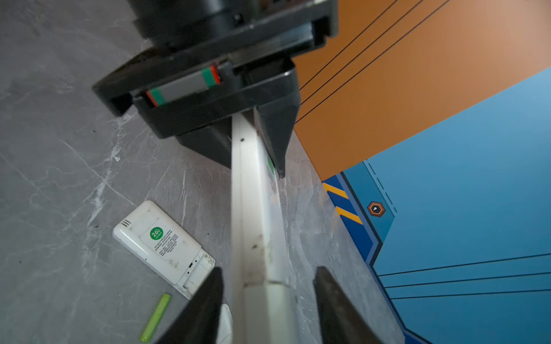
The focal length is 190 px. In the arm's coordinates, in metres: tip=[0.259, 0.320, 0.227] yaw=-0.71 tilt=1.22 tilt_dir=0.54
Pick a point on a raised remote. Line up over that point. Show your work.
Raised remote: at (253, 223)
Spot straight below the gripper: (266, 276)
Error right in the picture ≈ -0.023 m
Error up in the picture ≈ 0.015 m
Picture right, in the arm's axes = (cos(yaw), sin(yaw)) = (cos(-0.71), sin(-0.71)) = (0.758, -0.652)
Picture up, in the arm's axes = (-sin(yaw), cos(yaw)) = (0.652, 0.758)
Move = error right × picture right + error up × picture up = -0.023 × (0.758, -0.652) + 0.015 × (0.652, 0.758) = (-0.008, 0.026) m
Goal = tip + move = (0.259, 0.320) + (-0.008, 0.026) = (0.251, 0.346) m
Length of the move = √((-0.008)² + 0.026²) = 0.027 m
Already lined up (within 0.02 m)? 0.027 ≥ 0.02, so no
